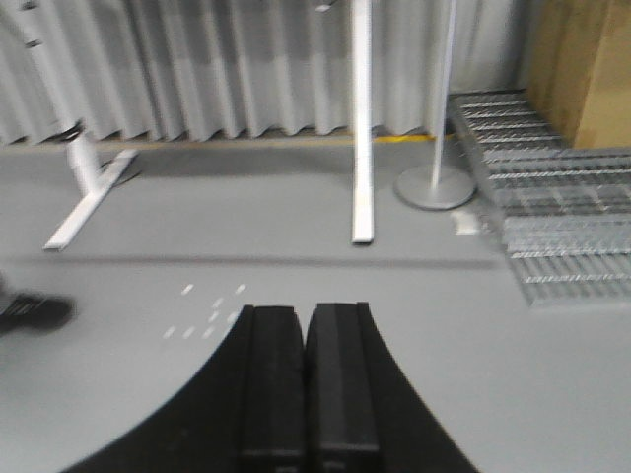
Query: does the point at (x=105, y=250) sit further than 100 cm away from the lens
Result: yes
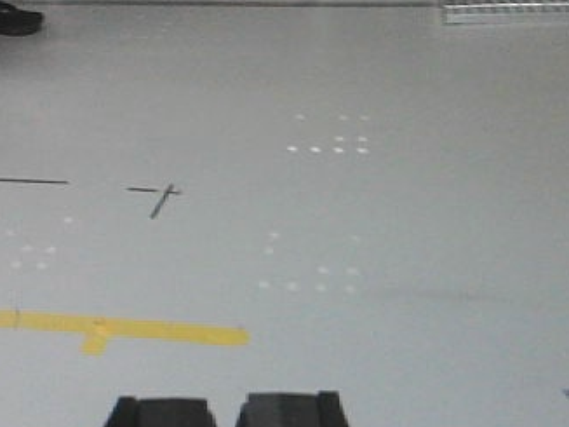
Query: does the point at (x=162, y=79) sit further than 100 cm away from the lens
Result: yes
